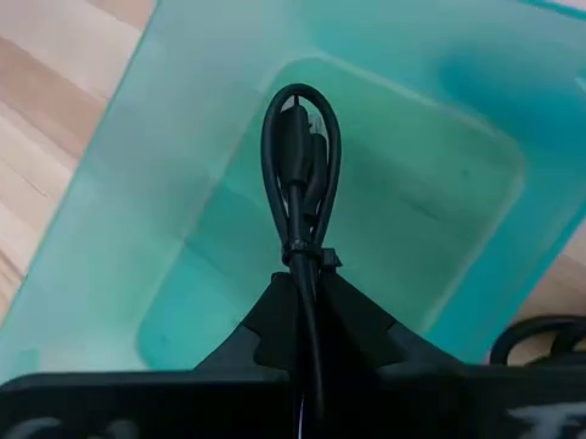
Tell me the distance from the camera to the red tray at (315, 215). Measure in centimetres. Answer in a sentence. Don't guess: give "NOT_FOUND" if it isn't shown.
NOT_FOUND
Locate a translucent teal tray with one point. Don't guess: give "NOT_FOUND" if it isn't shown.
(238, 244)
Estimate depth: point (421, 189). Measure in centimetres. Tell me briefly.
Estimated at 15.3 centimetres.
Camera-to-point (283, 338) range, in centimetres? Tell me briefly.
Roughly 6.8 centimetres.
